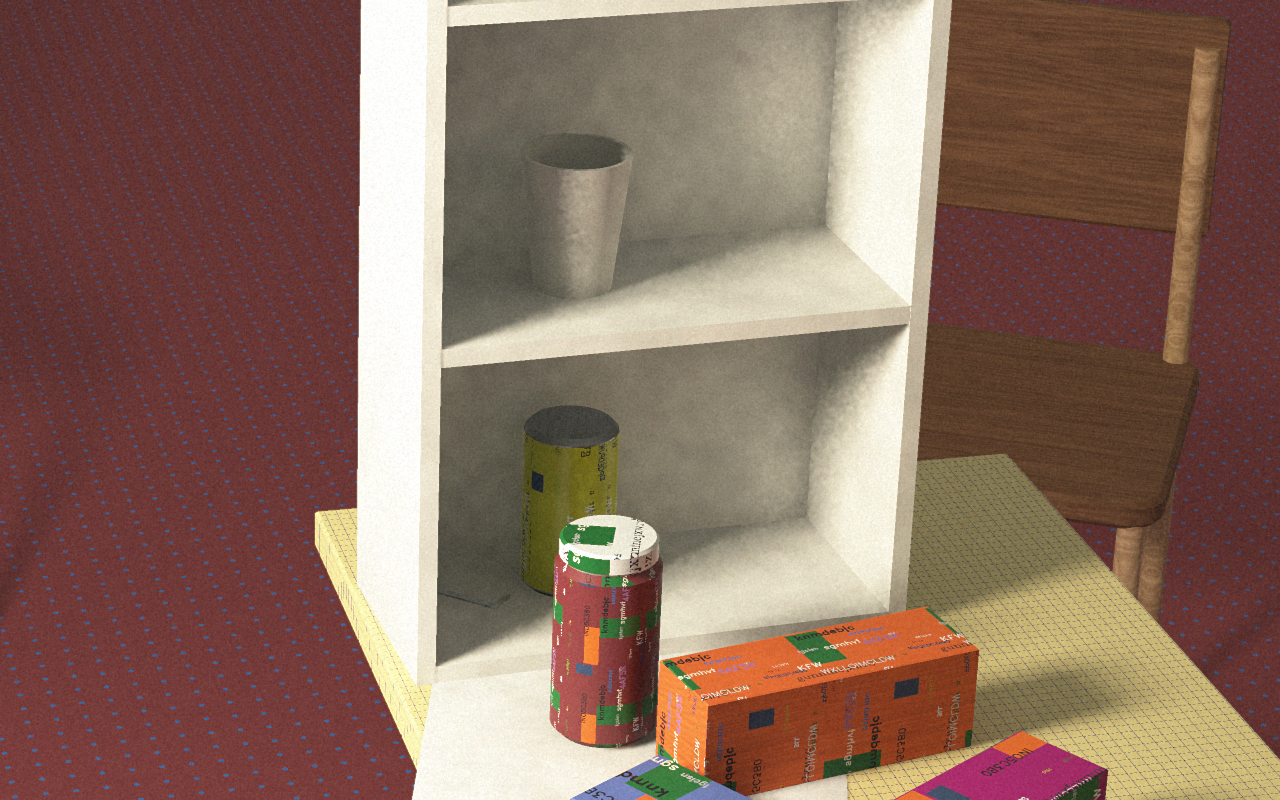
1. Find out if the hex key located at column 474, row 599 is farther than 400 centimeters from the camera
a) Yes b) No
b
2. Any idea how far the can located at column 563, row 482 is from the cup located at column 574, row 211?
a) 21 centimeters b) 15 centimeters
a
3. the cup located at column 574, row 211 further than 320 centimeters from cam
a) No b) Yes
a
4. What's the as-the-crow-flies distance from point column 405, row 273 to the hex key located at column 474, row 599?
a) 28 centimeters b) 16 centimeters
a
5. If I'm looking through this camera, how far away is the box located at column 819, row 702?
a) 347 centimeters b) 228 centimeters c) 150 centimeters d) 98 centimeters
b
